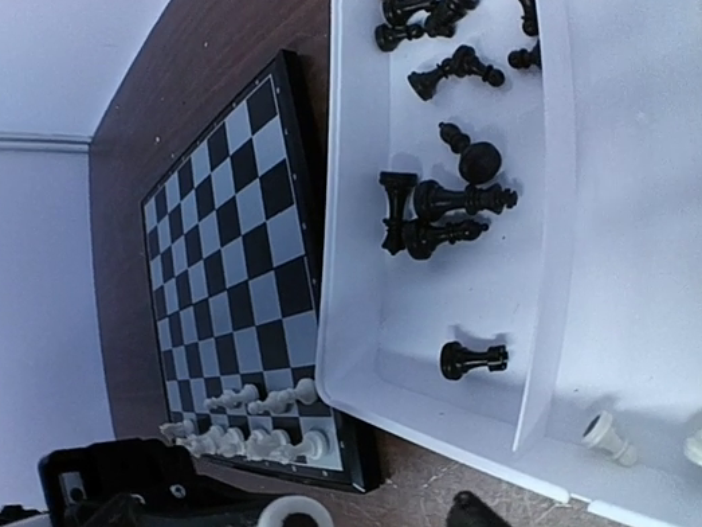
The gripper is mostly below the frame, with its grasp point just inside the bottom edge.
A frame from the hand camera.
Looking at the image, is the chequered board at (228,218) situated on the gripper's left or right? Answer: left
Looking at the image, is the white divided tray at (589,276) situated on the gripper's left or right? Answer: right
Determine how far the end effector tips are from the white pawn at (278,402). Answer in m. Answer: 0.191
To aim the TCP right at the white divided tray, is that up or down in the image? Answer: up
